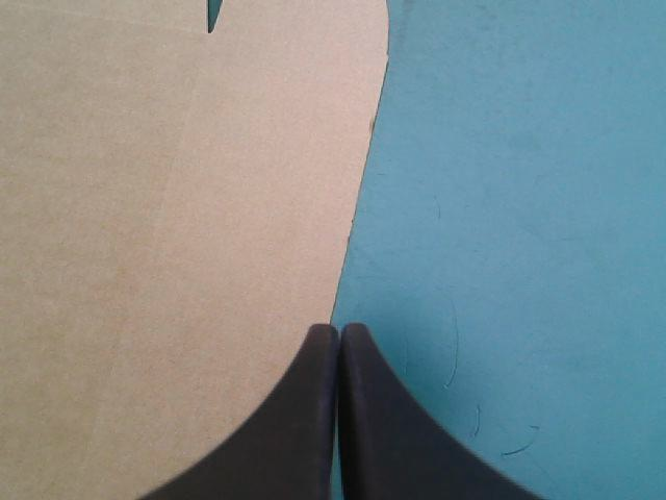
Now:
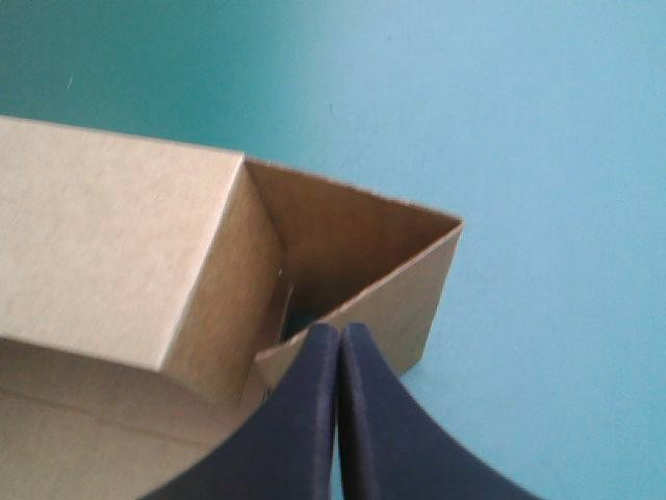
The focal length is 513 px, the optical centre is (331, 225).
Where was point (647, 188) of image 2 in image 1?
out of view
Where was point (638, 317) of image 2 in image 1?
out of view
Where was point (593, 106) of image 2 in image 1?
out of view
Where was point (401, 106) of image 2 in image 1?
out of view
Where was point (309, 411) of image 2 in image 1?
on the gripper
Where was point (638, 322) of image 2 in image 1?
out of view
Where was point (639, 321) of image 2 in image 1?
out of view
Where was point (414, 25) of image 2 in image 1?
out of view
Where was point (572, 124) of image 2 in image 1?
out of view
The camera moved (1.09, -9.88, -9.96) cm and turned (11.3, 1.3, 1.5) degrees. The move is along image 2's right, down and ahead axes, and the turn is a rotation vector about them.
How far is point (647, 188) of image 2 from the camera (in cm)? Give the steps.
In image 1: out of view, so can't triangulate
Estimated depth ≈ 40.6 cm
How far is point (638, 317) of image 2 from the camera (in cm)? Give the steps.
In image 1: out of view, so can't triangulate
Estimated depth ≈ 37.1 cm
